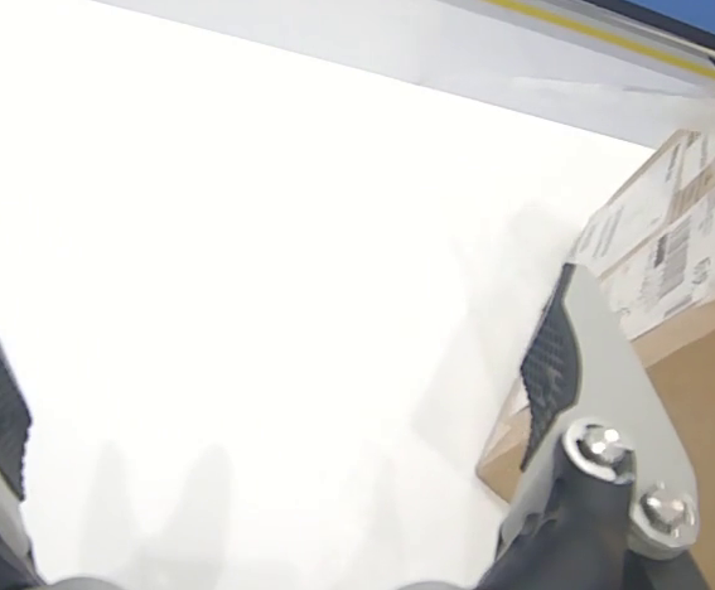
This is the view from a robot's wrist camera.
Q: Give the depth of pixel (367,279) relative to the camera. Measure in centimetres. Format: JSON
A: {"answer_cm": 35.6}
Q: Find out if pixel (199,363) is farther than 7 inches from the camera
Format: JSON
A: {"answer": true}
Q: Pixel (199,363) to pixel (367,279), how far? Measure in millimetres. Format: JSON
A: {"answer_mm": 117}
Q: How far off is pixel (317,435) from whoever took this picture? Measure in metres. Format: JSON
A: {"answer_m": 0.287}
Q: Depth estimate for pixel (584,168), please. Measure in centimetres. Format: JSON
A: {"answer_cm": 52.3}
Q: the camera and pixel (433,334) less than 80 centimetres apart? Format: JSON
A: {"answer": true}
